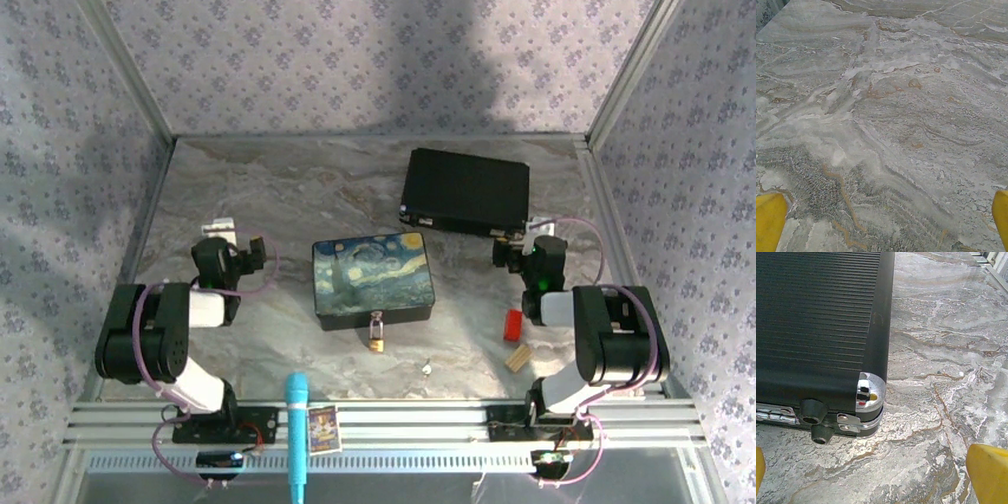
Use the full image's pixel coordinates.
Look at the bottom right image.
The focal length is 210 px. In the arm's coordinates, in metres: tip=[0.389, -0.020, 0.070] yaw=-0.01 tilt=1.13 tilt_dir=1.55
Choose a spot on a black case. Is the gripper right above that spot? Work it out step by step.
Black case: at (789, 315)
Going straight down, the gripper lands at: (863, 482)
Offset right in the picture ≈ -0.048 m
Offset up in the picture ≈ 0.078 m
Picture right, in the arm's axes = (cos(yaw), sin(yaw)) = (cos(-0.01), sin(-0.01)) = (1.000, -0.010)
Picture up, in the arm's axes = (-sin(yaw), cos(yaw)) = (0.010, 1.000)
Move = offset right × picture right + offset up × picture up = -0.048 × (1.000, -0.010) + 0.078 × (0.010, 1.000) = (-0.047, 0.078) m
Target = tip + move = (0.389, -0.020) + (-0.047, 0.078) = (0.342, 0.058) m
Distance to move = √((-0.047)² + 0.078²) = 0.091 m
Lined up (within 0.02 m)? 0.091 ≥ 0.02, so no
